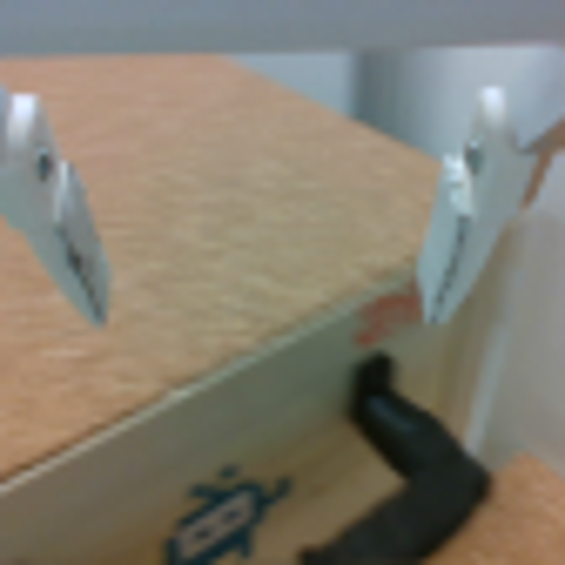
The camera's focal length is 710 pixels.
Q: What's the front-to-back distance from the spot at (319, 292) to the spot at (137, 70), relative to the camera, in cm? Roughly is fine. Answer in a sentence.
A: Relative to the spot at (319, 292), the spot at (137, 70) is further back by 19 cm.
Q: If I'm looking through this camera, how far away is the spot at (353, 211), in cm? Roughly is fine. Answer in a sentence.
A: In camera coordinates, the spot at (353, 211) has a depth of 36 cm.
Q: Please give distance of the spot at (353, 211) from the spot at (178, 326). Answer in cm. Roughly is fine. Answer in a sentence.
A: In the real scene, the spot at (353, 211) and the spot at (178, 326) are separated by 12 cm, point to point.
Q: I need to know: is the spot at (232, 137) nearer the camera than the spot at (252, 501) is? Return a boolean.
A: false
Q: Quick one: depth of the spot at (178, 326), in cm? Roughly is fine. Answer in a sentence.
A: From the viewpoint of this photo, the spot at (178, 326) is 29 cm away.
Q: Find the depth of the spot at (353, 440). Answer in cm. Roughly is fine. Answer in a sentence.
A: The range from the camera to the spot at (353, 440) is 38 cm.
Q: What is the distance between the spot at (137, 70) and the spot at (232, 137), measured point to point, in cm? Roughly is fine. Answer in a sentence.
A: The real-world distance between the spot at (137, 70) and the spot at (232, 137) is approximately 12 cm.
